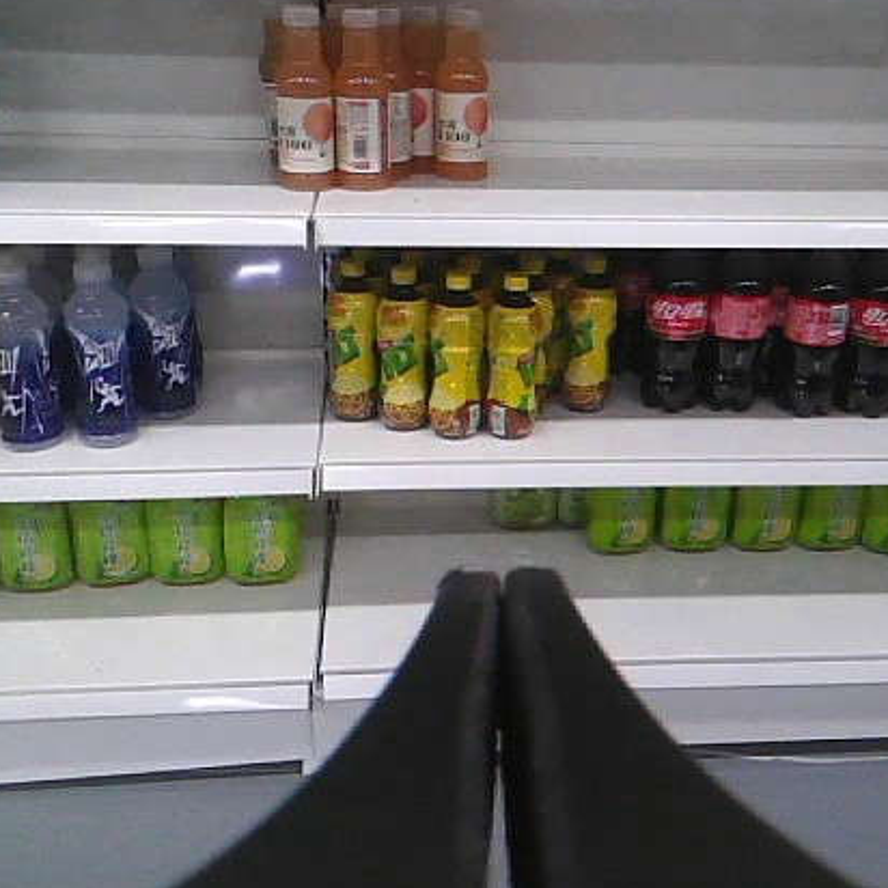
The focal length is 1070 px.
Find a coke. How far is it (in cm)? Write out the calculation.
Pixel: (680, 302)
Edges: (646, 326), (703, 335)
Size in pixels = √((703 − 646)² + (335 − 326)²) = 58 px
Real size ≈ 7.4 cm
Depth = focal length × real size / size in pixels = 1070 × 7.4 / 58 = 136.5 cm
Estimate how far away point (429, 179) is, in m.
1.30
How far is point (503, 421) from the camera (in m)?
1.30
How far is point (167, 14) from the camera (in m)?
1.36
